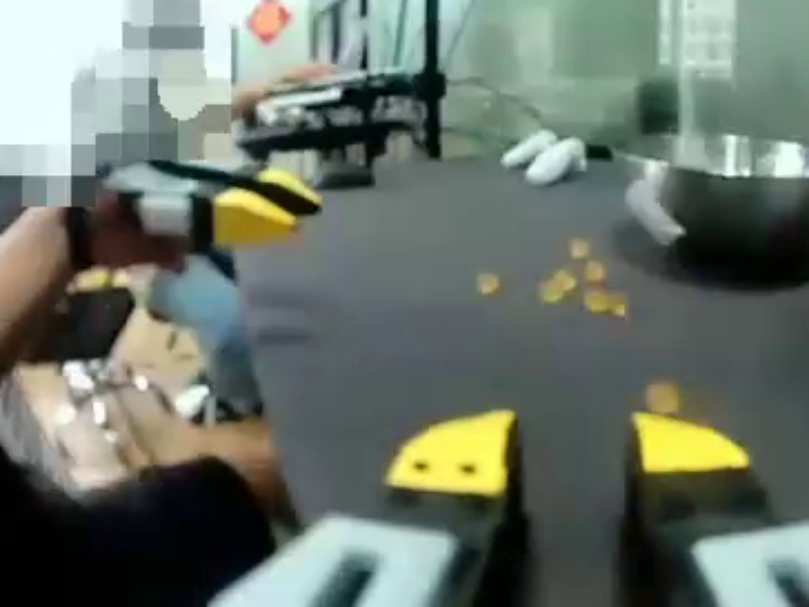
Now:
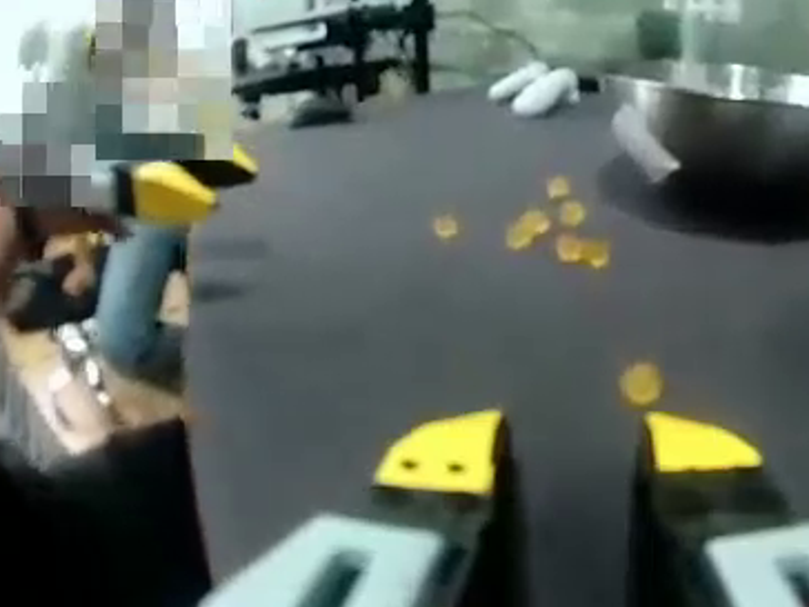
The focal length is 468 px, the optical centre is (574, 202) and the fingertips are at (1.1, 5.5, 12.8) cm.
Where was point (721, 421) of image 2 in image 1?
[711, 424]
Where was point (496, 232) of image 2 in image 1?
[532, 289]
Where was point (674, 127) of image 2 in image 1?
[679, 200]
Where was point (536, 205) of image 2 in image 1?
[564, 265]
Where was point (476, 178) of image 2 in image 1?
[504, 240]
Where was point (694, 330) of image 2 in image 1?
[705, 367]
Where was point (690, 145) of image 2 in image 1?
[693, 215]
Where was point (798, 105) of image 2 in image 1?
[784, 177]
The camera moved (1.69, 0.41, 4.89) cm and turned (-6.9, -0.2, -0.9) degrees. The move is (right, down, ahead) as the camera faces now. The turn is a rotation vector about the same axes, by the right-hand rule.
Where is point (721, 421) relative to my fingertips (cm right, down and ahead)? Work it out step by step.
Match in image 1: (711, 424)
Lens distortion: too large to triangulate
Estimated depth ≈ 14.5 cm
Right of the camera ≈ 5.1 cm
Down from the camera ≈ 7.7 cm
From the fingertips = (right, down, depth) - fingertips = (5.1, 7.7, 14.5) - (1.1, 5.5, 12.8) = (4.0, 2.2, 1.7) cm
Between the fingers? no
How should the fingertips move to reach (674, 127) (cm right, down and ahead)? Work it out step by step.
Match in image 1: (679, 200)
Lens distortion: too large to triangulate
Estimated depth ≈ 25.2 cm
Right of the camera = (x - centre x) * depth / focal length = (674 - 574) * 25.2 / 468 = 5.4 cm
Down from the camera = (y - centre y) * depth / focal length = (127 - 202) * 25.2 / 468 = -4.0 cm
From the fingertips = (right, down, depth) - fingertips = (5.4, -4.0, 25.2) - (1.1, 5.5, 12.8) = (4.3, -9.5, 12.4) cm
Between the fingers? no
